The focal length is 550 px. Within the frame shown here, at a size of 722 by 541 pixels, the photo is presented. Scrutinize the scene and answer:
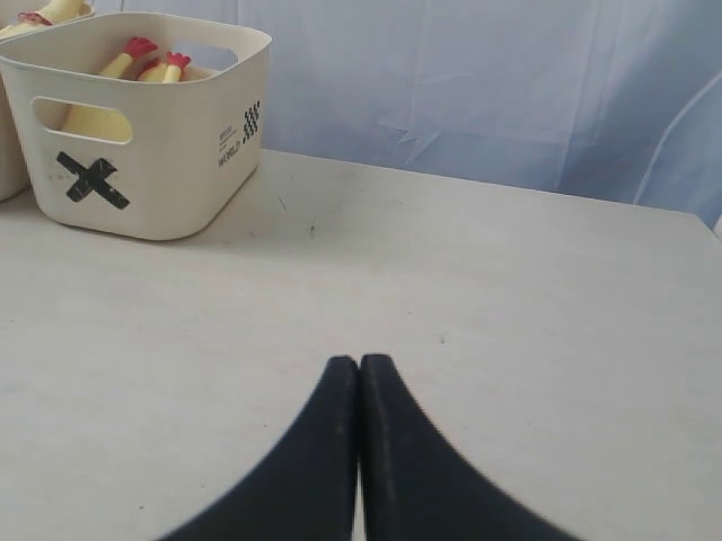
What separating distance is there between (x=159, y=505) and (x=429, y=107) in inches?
23.71

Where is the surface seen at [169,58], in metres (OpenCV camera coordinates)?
(-0.201, -0.200, 0.594)

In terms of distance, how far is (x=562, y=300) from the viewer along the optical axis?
1.560ft

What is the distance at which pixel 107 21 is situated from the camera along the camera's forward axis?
22.53 inches

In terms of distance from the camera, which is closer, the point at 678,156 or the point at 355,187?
the point at 355,187

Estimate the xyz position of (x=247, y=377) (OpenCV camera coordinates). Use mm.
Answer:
(-72, 85, 361)

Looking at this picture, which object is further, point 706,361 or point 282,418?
point 706,361

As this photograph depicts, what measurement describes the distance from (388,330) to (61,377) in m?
0.217

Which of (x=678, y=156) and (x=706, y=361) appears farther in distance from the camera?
(x=678, y=156)

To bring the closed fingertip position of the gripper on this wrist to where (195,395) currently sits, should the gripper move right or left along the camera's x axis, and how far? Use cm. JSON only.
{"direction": "left", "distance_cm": 10.2}

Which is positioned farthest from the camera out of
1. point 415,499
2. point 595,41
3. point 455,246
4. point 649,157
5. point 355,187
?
point 649,157

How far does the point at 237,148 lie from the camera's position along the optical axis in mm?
529

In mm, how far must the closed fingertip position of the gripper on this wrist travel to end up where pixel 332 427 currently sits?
35

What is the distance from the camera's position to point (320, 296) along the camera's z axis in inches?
17.36

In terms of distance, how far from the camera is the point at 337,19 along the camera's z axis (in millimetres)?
721

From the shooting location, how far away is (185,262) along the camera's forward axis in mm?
461

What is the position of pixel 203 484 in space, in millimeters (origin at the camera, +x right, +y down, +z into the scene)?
(-82, 125, 294)

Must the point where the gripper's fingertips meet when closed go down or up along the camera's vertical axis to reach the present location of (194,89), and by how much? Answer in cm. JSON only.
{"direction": "up", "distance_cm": 15.0}

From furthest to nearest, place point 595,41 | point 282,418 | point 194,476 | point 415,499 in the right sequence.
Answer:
point 595,41
point 282,418
point 194,476
point 415,499

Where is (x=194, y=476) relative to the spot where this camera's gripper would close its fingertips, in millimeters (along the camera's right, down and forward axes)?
(-89, 88, 177)

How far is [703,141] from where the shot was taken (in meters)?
0.697

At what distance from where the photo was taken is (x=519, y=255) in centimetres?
53.2

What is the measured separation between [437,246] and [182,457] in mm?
304

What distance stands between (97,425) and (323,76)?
0.565 m

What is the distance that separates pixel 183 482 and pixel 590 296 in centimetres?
35.8

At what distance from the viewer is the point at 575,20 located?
0.664 metres

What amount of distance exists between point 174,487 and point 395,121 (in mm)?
586
